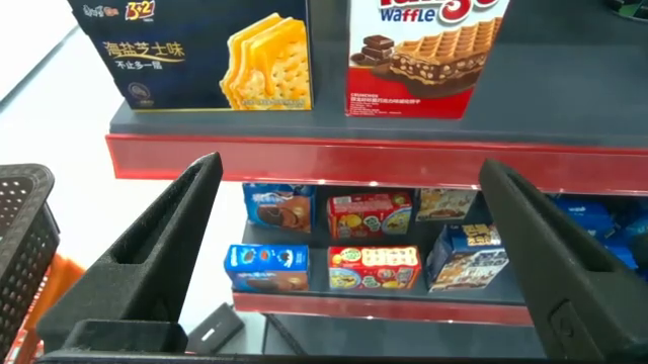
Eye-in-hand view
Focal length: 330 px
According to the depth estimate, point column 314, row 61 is 0.321 metres from the camera.
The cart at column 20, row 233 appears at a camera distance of 0.283 metres.
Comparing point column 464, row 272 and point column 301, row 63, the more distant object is point column 464, row 272.
